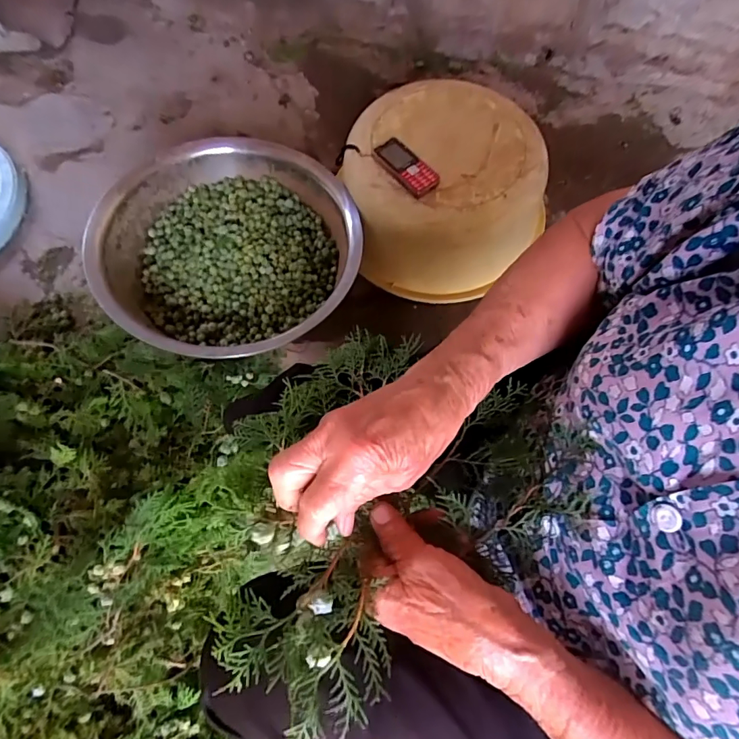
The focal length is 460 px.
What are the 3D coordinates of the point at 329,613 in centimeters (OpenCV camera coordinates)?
(-2.2, 13.8, 25.9)

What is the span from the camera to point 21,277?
929 millimetres

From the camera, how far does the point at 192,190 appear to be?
92.5 cm

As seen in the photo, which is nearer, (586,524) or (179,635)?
(586,524)

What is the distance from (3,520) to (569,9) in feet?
4.296

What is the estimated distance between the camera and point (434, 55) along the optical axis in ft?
3.478

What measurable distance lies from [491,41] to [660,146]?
44.1 cm

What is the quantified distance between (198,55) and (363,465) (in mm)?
1329

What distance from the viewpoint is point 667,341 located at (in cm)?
24.3

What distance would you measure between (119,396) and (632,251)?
0.717m

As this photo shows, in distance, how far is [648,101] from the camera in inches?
39.78

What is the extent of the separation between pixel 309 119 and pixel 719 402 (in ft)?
3.523

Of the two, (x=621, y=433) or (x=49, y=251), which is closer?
(x=621, y=433)

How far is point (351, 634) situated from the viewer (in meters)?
0.253

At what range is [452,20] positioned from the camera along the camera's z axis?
102.0 cm

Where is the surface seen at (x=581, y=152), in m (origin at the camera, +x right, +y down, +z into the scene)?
(0.468, -0.479, 1.008)

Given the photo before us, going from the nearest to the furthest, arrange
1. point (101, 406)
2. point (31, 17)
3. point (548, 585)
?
point (548, 585), point (101, 406), point (31, 17)

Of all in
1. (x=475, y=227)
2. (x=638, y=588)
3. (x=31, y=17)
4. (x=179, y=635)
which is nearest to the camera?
(x=638, y=588)

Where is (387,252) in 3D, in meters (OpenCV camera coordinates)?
(0.033, -0.215, 0.837)

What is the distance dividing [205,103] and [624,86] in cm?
97.4

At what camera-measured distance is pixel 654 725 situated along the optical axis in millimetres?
231

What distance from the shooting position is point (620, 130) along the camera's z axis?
1006 mm
